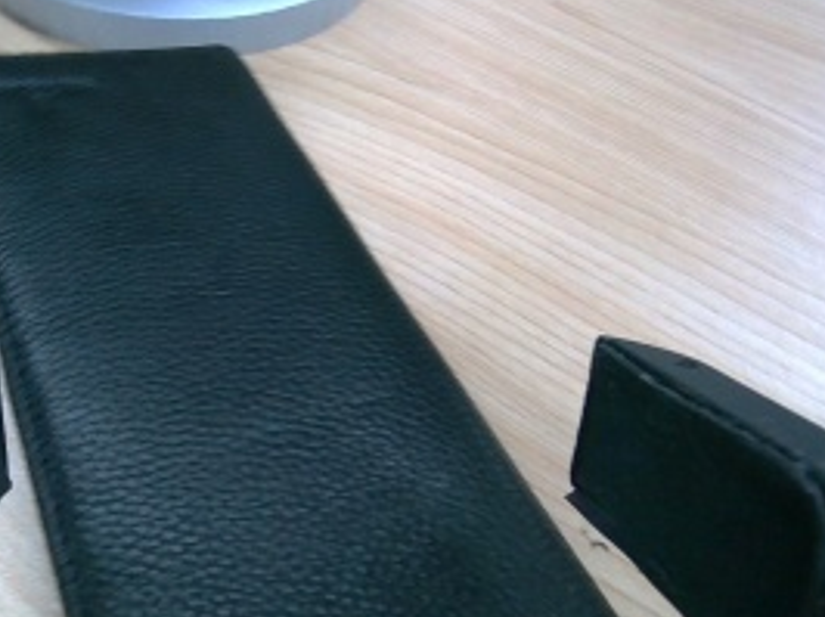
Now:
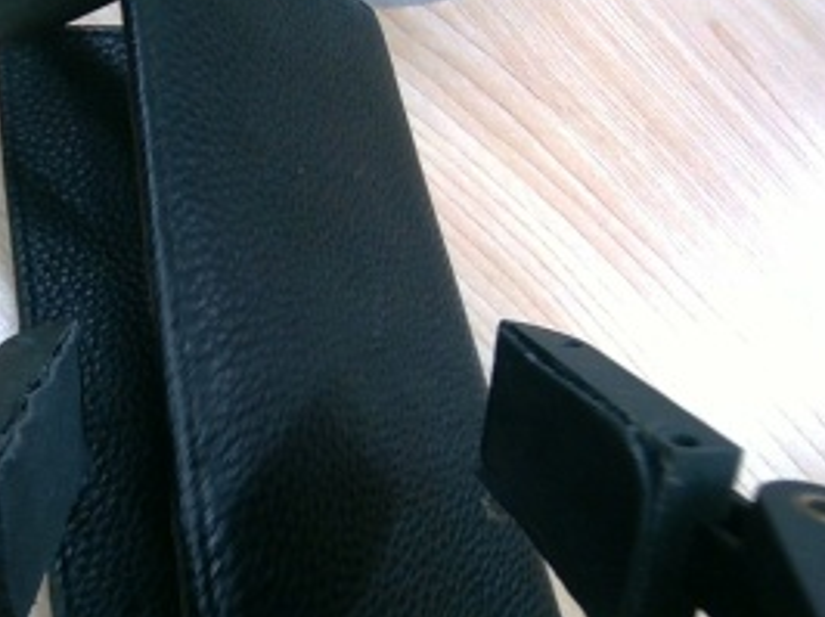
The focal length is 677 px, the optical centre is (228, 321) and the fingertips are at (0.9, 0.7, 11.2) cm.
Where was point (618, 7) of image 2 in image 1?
[466, 9]
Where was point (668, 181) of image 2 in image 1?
[548, 116]
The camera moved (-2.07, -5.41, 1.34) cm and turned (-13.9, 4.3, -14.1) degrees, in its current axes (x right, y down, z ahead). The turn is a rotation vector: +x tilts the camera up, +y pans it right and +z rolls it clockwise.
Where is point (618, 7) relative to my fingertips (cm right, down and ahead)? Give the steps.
In image 1: (466, 9)
Lens distortion: small
Without the rotation = (466, 9) rotated by (13.9, -4.3, 14.1) degrees = (538, -130)
Disparity in y = -130 − 7 = -137 px
Pixels from centre = -130 − 321 = -451 px
Depth = (focal length × move down − pixels from centre × move ahead) ÷ disparity = (677 × (-5.41) − (-451) × 1.34) ÷ (-137) = (-3662.57 − (-604.34)) ÷ (-137) = -3058.23 ÷ (-137) = 22.3 cm
Right of the camera ≈ 13.0 cm
Down from the camera ≈ -10.5 cm
Offset = (right, down, depth) − fingertips = (13.0, -10.5, 22.3) − (0.9, 0.7, 11.2) = (12.1, -11.2, 11.1) cm
Between the fingers? no
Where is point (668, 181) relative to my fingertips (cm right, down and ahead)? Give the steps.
In image 1: (548, 116)
Lens distortion: small
Without the rotation = (548, 116) rotated by (13.9, -4.3, 14.1) degrees = (577, 20)
Disparity in y = 20 − 181 = -161 px
Pixels from centre = 20 − 321 = -301 px
Depth = (focal length × move down − pixels from centre × move ahead) ÷ disparity = (677 × (-5.41) − (-301) × 1.34) ÷ (-161) = (-3662.57 − (-403.34)) ÷ (-161) = -3259.23 ÷ (-161) = 20.2 cm
Right of the camera ≈ 13.3 cm
Down from the camera ≈ -4.2 cm
Offset = (right, down, depth) − fingertips = (13.3, -4.2, 20.2) − (0.9, 0.7, 11.2) = (12.4, -4.9, 9.0) cm
Between the fingers? no
